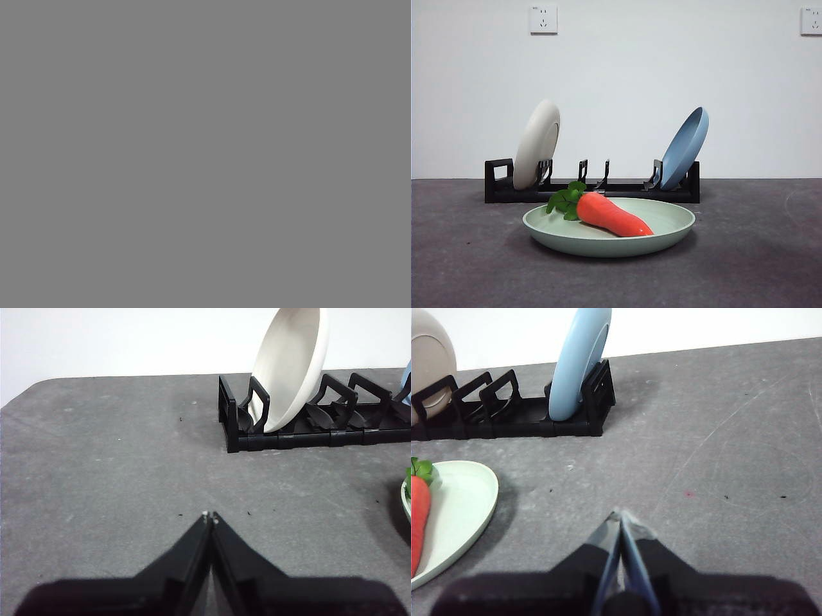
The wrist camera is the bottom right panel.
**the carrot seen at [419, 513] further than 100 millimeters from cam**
Yes.

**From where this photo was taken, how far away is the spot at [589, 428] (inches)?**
16.8 inches.

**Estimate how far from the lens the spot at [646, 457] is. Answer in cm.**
36.7 centimeters.

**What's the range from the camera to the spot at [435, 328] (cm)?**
46.2 centimeters.

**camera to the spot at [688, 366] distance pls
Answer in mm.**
608 millimeters.

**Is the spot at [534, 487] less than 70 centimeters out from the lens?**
Yes.

